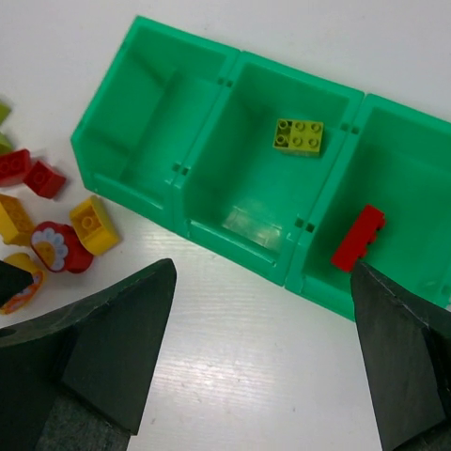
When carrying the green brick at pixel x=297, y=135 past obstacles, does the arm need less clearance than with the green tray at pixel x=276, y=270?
Yes
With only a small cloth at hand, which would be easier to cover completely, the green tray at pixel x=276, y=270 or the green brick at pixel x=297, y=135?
The green brick
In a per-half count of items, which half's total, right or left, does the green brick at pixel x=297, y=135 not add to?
Left
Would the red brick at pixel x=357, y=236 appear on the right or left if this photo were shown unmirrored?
Right
